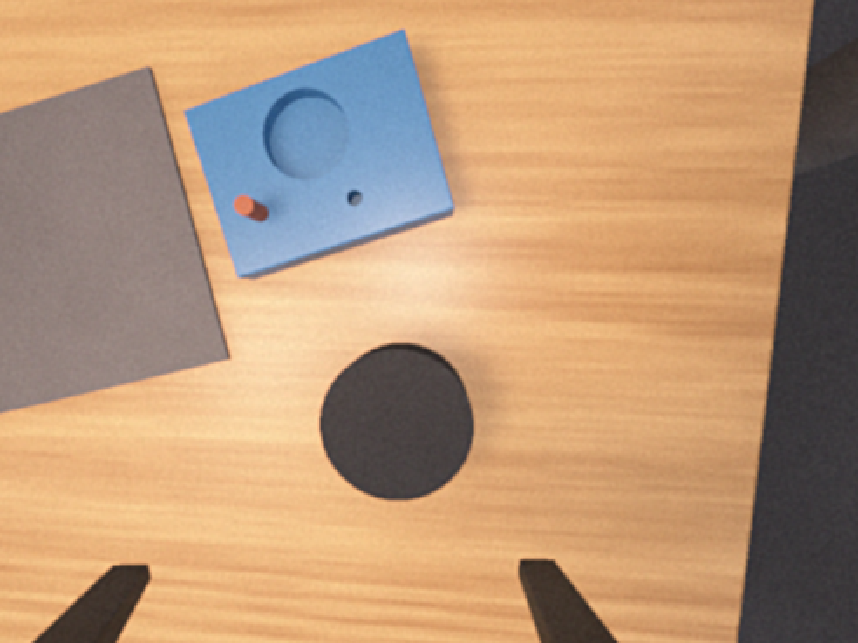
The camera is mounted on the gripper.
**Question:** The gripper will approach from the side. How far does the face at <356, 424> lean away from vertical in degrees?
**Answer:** 90

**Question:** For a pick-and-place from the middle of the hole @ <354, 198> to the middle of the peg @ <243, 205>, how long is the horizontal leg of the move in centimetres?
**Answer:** 3.2

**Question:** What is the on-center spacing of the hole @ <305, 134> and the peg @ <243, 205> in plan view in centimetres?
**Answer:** 2.9

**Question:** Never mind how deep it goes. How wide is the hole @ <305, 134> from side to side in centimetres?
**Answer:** 2.8

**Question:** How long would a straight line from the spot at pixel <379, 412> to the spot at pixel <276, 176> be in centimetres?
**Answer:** 8.3

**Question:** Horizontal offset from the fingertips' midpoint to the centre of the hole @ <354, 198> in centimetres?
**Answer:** 8.5

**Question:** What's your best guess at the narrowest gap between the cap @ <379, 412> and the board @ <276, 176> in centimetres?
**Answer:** 3.6

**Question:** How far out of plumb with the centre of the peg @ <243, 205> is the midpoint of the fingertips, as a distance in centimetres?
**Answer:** 8.9

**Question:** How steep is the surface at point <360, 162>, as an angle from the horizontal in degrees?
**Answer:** 0

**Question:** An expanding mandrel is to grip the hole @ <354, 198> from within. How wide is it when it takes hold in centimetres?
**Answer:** 0.5

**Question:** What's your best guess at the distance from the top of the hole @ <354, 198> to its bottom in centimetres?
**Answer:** 0.9

